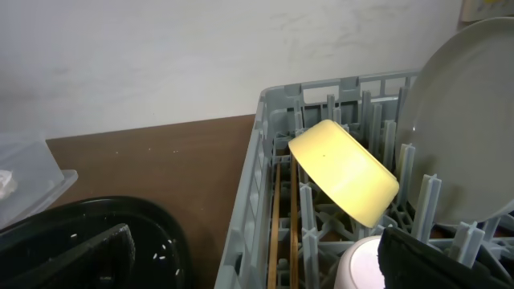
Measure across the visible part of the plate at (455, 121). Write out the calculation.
Actual size ≈ 19.5 cm
Opposite edges: (454, 35), (454, 224)
Size in pixels = 224 - 35 = 189 px
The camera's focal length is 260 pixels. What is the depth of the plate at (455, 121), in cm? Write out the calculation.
Distance = focal length * actual size / size in pixels = 260 * 19.5 / 189 = 26.8 cm
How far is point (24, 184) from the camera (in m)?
0.421
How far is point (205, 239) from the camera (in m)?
0.326
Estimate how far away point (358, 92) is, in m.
0.457
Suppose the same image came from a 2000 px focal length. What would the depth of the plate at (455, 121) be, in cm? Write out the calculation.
Distance = focal length * actual size / size in pixels = 2000 * 19.5 / 189 = 206.3 cm
